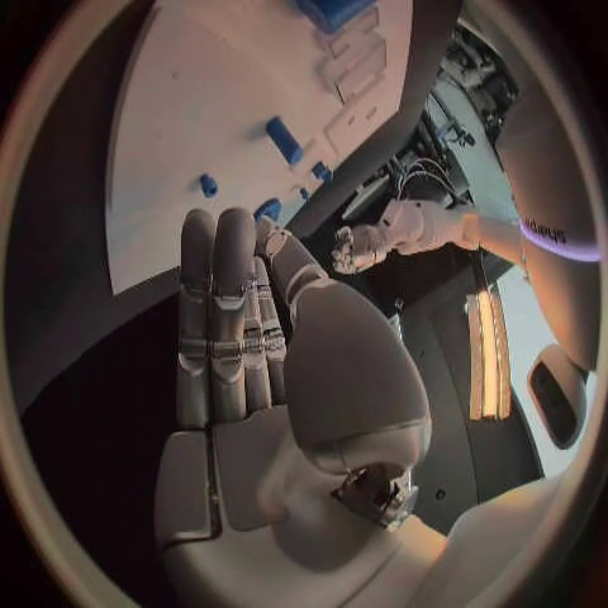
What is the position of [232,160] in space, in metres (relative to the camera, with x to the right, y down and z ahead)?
(-0.066, -0.110, 0.135)

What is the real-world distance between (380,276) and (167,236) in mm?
3085

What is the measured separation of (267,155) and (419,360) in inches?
95.42

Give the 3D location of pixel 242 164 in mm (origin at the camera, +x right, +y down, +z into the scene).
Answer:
(-60, -115, 148)

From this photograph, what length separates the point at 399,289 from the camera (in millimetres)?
2675

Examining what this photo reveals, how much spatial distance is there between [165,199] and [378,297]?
3148 millimetres

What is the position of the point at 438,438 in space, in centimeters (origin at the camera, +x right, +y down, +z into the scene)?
(129.7, 102.5, 109.6)

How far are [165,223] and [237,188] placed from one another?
0.288 ft

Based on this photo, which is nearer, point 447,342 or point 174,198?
point 174,198

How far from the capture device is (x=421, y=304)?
94.16 inches

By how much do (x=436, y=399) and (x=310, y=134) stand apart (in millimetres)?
2096

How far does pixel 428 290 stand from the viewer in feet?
7.764

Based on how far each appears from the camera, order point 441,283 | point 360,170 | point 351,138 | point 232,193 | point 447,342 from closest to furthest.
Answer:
point 232,193 → point 351,138 → point 360,170 → point 447,342 → point 441,283

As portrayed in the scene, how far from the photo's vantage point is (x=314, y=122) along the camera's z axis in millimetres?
163

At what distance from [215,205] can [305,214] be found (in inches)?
14.82

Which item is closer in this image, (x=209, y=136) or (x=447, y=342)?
(x=209, y=136)

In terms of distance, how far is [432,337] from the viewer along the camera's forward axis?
1860 millimetres

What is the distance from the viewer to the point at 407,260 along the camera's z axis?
2447 mm

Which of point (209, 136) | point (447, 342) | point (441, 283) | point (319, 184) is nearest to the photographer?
point (209, 136)

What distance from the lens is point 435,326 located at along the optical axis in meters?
1.916

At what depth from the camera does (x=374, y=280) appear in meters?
2.862

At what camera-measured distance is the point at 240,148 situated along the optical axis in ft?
0.423

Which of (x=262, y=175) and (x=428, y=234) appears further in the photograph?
(x=428, y=234)
